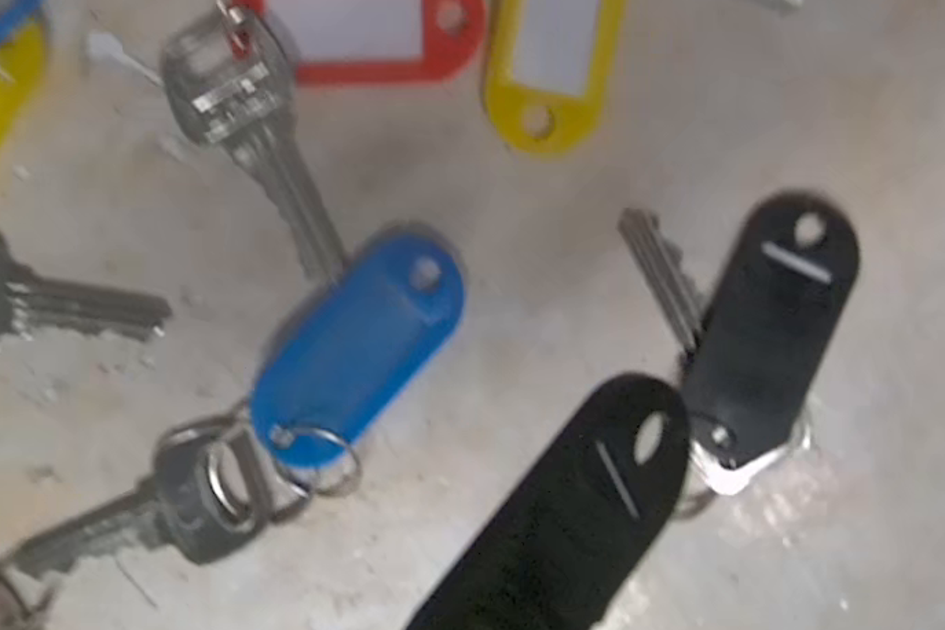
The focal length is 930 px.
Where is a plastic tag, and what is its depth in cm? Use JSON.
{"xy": [365, 339], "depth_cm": 17.8}
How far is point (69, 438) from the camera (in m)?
0.186
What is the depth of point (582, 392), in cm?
18.0
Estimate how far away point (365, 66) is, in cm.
17.7
